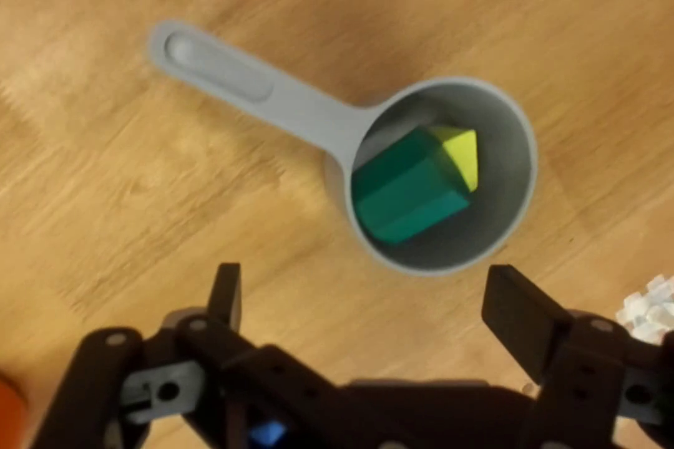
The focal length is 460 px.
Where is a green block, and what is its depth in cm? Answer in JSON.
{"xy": [409, 184], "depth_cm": 20.6}
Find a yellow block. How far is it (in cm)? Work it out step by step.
Location: (459, 139)
Edges: (451, 158), (476, 141)
Size in the image = sqrt((476 - 451)^2 + (158 - 141)^2) = 30 px
True size: about 1.3 cm
Distance from the camera = focal length * true size / size in the image = 460 * 1.3 / 30 = 19.9 cm
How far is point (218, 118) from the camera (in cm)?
22.5
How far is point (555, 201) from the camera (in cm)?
27.2
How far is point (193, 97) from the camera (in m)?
0.220
